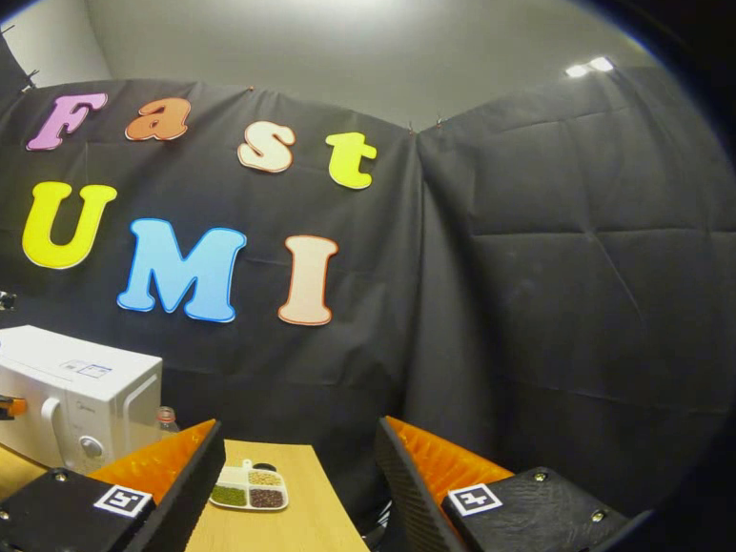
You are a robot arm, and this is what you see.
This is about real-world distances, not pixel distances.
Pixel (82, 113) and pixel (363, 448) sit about 167.3cm from each other.
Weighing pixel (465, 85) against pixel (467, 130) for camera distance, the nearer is pixel (467, 130).
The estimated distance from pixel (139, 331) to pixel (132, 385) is 36.6cm.
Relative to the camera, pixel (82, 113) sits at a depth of 58.5cm.
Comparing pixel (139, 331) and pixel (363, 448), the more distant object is pixel (363, 448).
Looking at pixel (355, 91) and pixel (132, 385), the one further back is pixel (355, 91).
